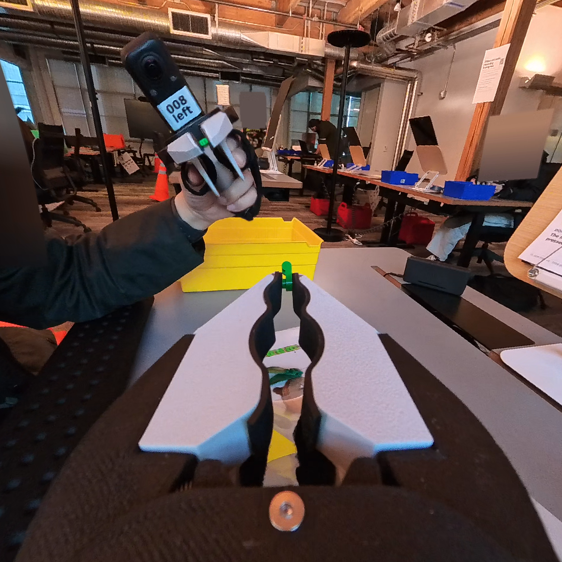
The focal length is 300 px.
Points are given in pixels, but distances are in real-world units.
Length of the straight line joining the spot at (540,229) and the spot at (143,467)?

51.8 centimetres

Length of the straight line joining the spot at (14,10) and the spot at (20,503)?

737.2 centimetres

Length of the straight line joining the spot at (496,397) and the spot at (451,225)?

263.2 centimetres

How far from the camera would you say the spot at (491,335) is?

48.9 centimetres

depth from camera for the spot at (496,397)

35.5 centimetres

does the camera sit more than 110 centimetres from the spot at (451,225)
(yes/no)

Yes

